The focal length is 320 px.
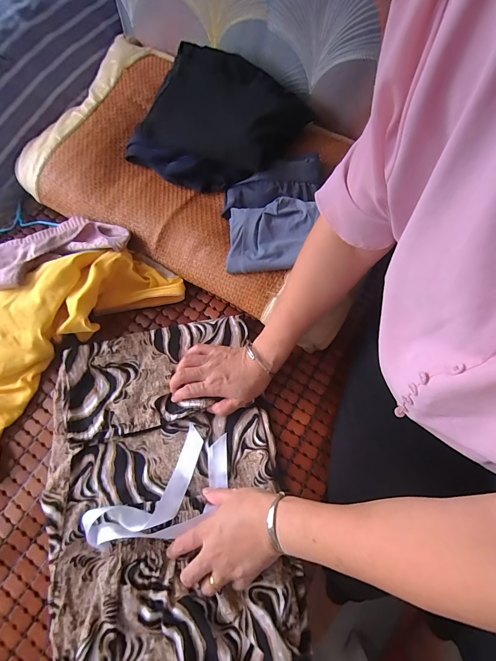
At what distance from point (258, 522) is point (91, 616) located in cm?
21.4

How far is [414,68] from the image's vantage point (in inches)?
7.74

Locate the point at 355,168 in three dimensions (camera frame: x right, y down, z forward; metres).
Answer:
(0.104, -0.155, 0.305)

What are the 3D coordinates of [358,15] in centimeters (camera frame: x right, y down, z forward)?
(16.4, -46.3, 47.1)

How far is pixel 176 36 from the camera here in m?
0.59

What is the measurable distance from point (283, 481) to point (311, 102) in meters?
0.63

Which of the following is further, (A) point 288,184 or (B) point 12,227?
(B) point 12,227

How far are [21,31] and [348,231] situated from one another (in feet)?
2.27

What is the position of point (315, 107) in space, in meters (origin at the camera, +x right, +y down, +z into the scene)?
(0.124, -0.401, 0.580)

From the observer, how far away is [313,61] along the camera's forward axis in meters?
0.53

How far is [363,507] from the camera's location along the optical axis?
11.40 inches

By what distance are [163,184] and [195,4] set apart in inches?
11.02

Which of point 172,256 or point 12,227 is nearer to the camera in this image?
point 172,256

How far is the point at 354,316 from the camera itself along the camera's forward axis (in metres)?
0.53

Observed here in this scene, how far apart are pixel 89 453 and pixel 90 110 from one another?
1.890 ft

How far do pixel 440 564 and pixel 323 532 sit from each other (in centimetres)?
9.8

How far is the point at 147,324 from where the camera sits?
1.767ft

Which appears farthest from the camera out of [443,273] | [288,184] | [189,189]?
[189,189]

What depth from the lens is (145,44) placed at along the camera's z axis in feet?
2.06

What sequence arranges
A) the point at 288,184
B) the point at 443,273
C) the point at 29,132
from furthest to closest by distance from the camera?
the point at 29,132 > the point at 288,184 > the point at 443,273

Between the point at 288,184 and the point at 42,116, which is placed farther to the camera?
the point at 42,116

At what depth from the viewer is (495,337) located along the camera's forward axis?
0.698ft

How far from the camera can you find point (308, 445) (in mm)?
448
